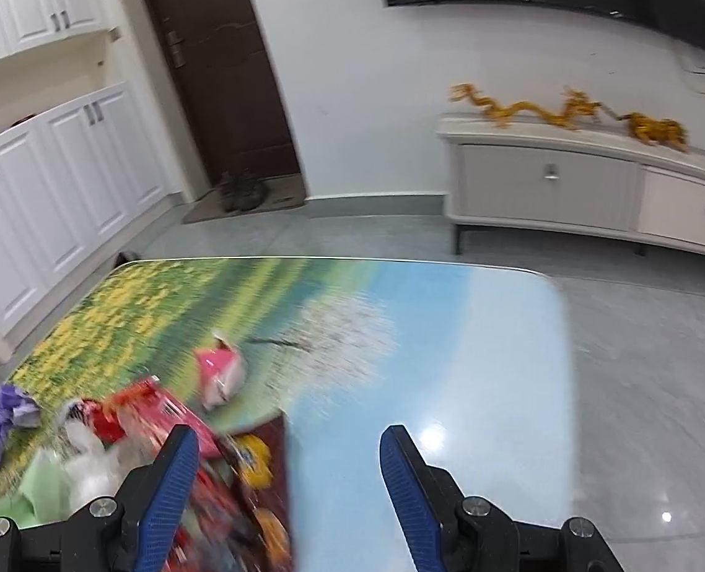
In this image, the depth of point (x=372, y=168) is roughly 146cm.
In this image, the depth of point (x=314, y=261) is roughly 40cm.
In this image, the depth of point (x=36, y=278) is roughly 135cm.
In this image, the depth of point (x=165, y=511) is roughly 7cm.
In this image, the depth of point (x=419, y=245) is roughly 131cm.
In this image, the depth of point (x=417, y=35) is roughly 109cm.
